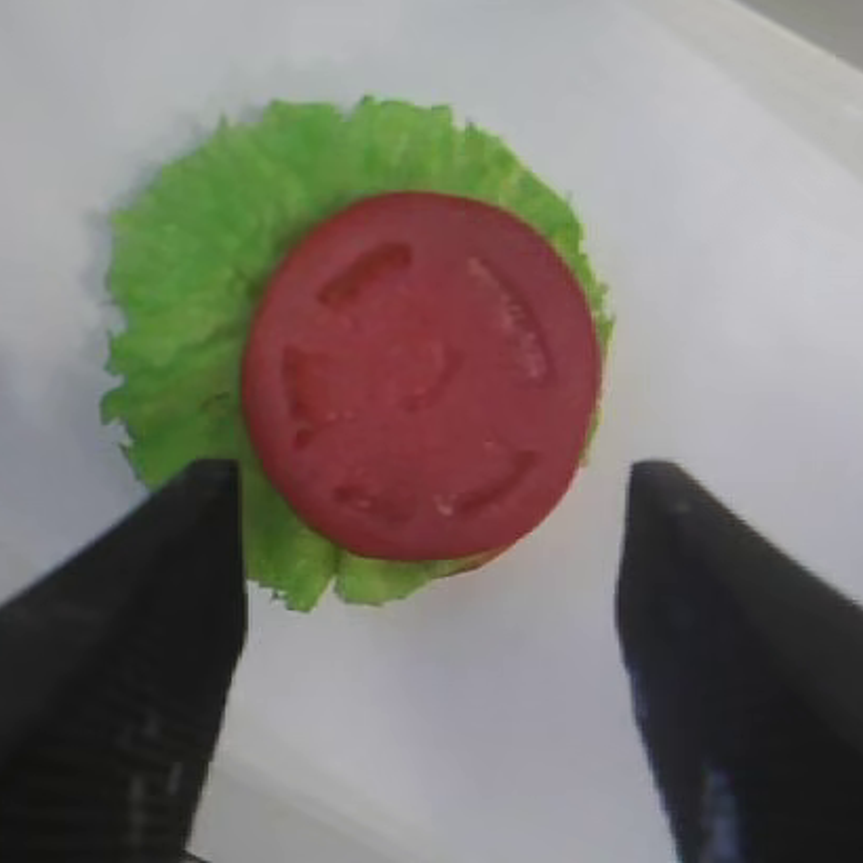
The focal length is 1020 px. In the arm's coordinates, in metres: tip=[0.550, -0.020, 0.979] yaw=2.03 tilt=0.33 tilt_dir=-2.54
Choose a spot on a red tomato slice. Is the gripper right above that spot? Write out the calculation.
Red tomato slice: pixel (424, 348)
Spot straight below the gripper: (453, 414)
Error right in the image: about -0.006 m
Error up in the image: about 0.014 m
Image right, in the arm's axes = (cos(yaw), sin(yaw)) = (cos(2.03), sin(2.03)) = (-0.443, 0.896)
Image up, in the arm's axes = (-sin(yaw), cos(yaw)) = (-0.896, -0.443)
Move = error right * image right + error up * image up = -0.006 * (-0.443, 0.896) + 0.014 * (-0.896, -0.443) = (-0.010, -0.012) m
Target = tip + move = (0.550, -0.020) + (-0.010, -0.012) = (0.540, -0.032) m
Distance to move = sqrt((-0.010)^2 + (-0.012)^2) = 0.016 m
Lined up (within 0.02 m)? 0.016 < 0.02, so yes
